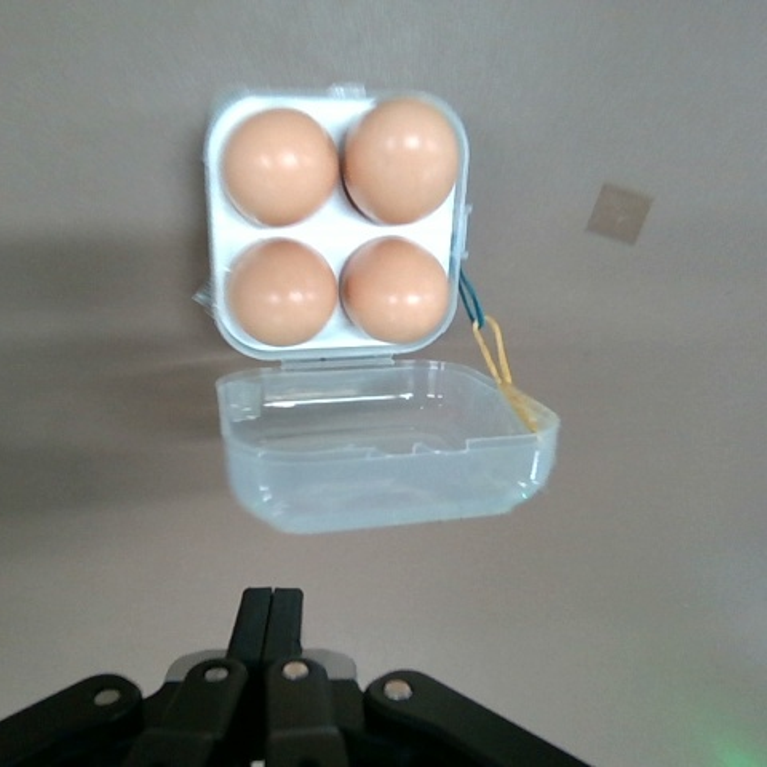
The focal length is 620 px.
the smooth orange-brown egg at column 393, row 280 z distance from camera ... 23.7 cm.
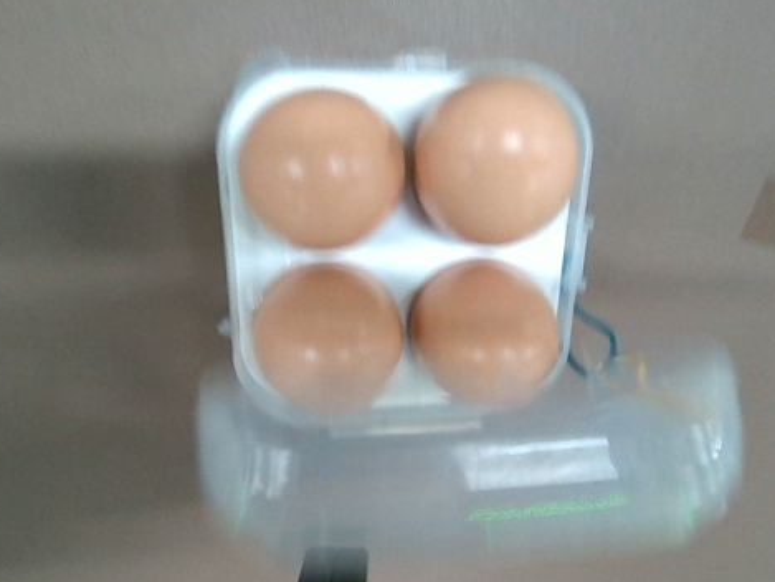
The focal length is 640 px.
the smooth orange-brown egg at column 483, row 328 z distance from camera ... 17.6 cm.
